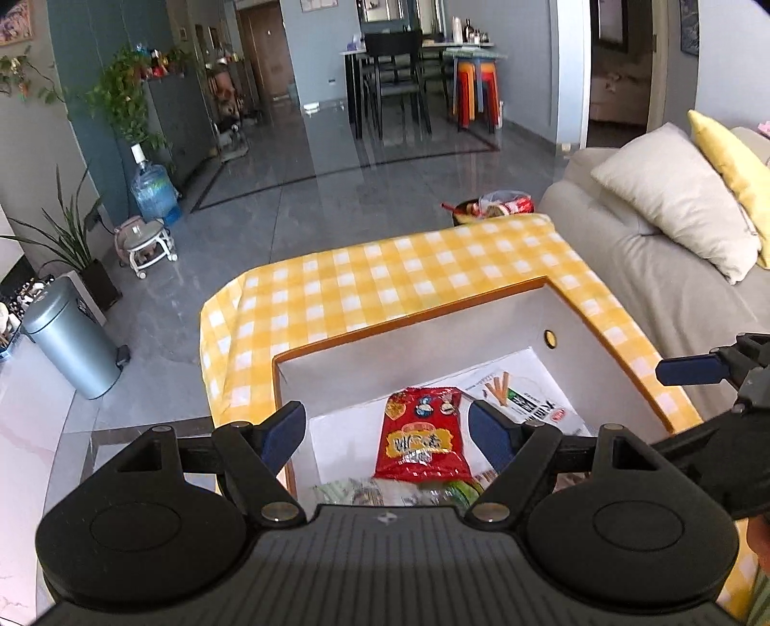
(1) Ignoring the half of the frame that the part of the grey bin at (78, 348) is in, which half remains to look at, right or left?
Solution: Right
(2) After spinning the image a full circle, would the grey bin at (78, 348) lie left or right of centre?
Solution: Left
